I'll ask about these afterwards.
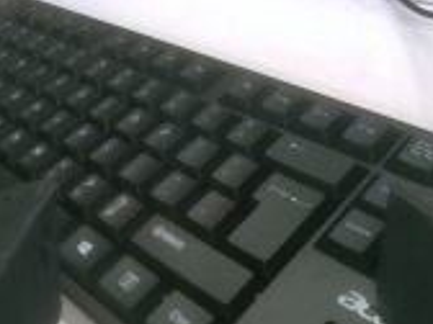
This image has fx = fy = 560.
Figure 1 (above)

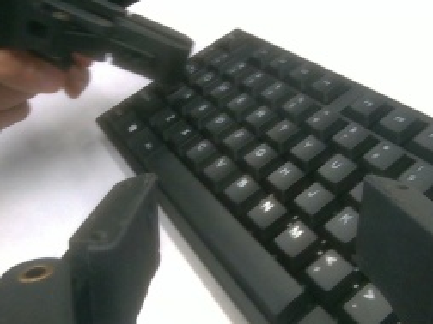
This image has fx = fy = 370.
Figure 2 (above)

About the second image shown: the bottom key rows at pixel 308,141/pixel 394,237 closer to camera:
pixel 394,237
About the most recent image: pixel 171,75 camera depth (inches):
8.4
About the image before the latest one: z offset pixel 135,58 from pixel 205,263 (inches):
3.7
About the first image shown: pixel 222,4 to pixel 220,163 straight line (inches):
6.4
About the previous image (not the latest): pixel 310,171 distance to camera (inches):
8.0
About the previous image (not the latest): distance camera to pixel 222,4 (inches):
13.7
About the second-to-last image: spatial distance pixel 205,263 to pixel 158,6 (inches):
8.9
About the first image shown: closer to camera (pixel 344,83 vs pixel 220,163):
pixel 220,163
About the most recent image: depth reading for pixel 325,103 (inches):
8.1
